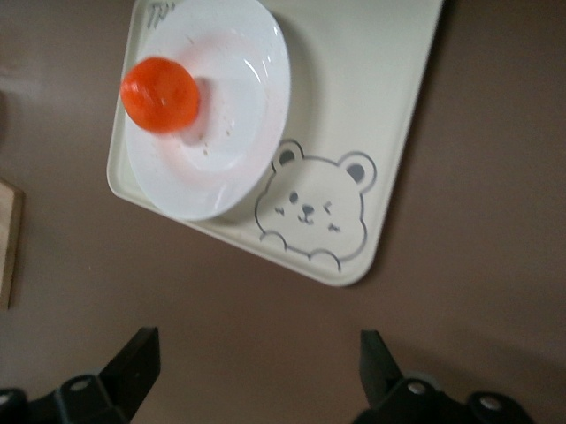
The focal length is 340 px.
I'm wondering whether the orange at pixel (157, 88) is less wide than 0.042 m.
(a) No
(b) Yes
(a)
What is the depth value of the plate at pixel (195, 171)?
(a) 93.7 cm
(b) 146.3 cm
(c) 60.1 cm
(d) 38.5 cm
(d)
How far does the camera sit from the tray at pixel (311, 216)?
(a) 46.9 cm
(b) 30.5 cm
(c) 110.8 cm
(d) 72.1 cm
(b)
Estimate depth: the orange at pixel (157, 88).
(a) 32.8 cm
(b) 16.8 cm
(a)
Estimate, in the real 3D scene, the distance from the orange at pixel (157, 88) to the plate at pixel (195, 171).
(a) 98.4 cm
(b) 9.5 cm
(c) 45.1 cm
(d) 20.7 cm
(b)
